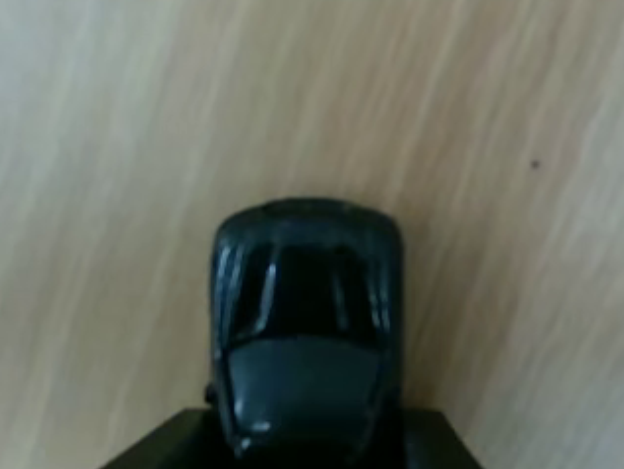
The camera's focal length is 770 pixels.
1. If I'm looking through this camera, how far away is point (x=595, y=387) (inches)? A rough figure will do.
5 in
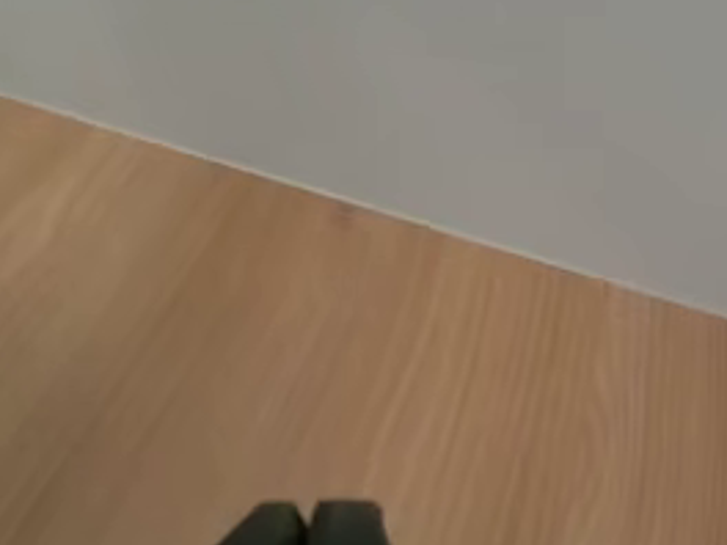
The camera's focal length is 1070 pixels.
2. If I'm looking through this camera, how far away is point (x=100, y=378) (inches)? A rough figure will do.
17 in
